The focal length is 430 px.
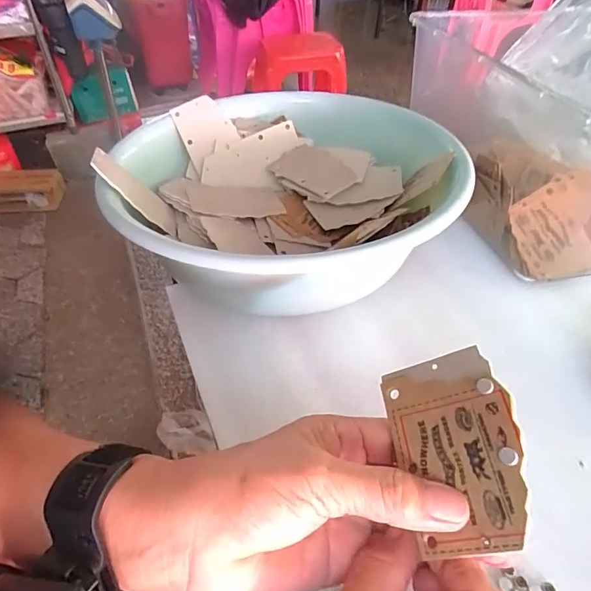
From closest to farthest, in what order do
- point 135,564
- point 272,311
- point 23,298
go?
point 135,564 → point 272,311 → point 23,298

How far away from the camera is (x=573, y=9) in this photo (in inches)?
17.72

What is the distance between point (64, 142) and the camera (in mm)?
1782

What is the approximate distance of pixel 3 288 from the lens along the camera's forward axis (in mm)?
1389

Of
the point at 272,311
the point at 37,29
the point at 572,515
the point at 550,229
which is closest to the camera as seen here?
the point at 572,515

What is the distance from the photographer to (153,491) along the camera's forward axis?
7.20 inches

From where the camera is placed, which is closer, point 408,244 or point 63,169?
point 408,244

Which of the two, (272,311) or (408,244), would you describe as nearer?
(408,244)

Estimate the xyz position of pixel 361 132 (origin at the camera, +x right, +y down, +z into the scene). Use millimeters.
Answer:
(68, -176, 473)

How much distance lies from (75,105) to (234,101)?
1795 millimetres

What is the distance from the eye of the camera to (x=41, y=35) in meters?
1.52

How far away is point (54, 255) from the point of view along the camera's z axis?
156.5 centimetres

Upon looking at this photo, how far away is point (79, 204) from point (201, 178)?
61.44 inches

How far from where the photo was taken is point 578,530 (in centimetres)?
26.3

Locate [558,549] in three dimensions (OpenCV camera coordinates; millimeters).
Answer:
(143, 140, 255)

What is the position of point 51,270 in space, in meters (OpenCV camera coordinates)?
(-0.902, -0.093, 1.513)

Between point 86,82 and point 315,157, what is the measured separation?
1787mm

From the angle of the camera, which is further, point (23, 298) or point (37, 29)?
point (37, 29)

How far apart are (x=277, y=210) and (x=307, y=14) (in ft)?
6.85

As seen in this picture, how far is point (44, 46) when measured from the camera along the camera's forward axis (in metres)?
1.58

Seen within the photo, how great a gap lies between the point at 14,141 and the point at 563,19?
2.18 metres

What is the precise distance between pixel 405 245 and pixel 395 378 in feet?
0.33

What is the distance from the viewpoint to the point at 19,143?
191.2cm
